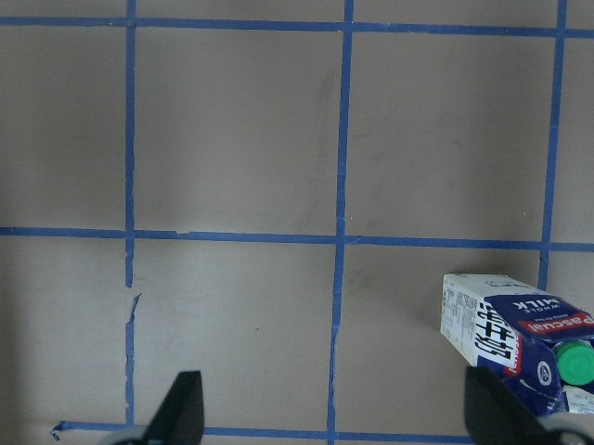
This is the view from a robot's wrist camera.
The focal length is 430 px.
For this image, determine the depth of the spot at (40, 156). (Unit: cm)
49.5 centimetres
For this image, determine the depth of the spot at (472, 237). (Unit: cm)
49.8 centimetres
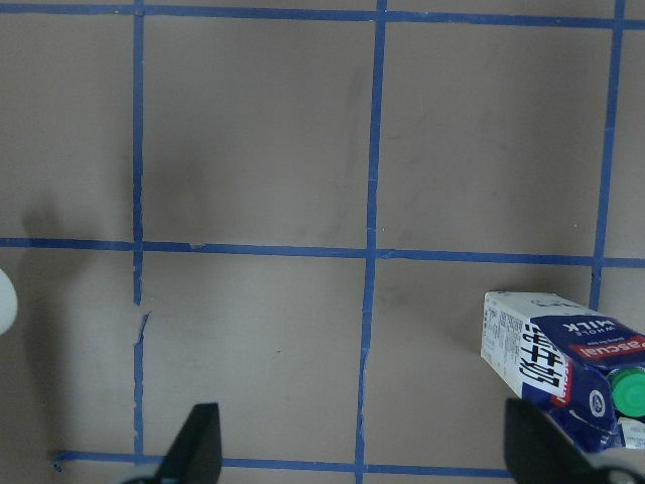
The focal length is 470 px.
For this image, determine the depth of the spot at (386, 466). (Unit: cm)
51.5 centimetres
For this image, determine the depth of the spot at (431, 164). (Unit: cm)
48.0 centimetres
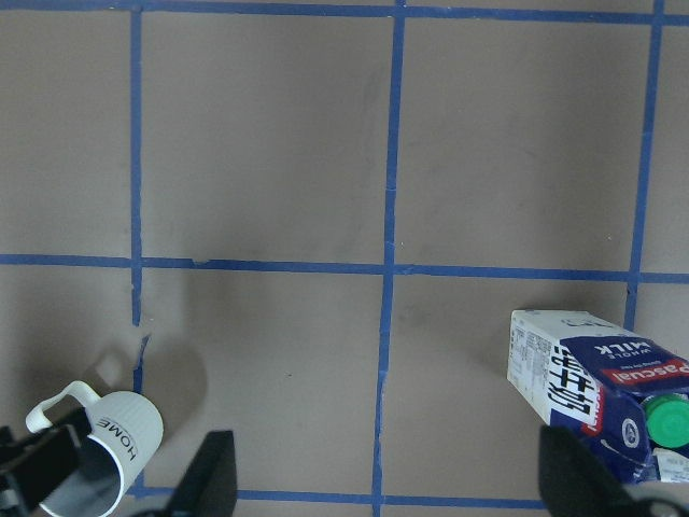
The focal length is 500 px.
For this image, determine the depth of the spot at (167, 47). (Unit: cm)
46.2 centimetres
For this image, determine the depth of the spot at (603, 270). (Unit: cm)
48.2 centimetres
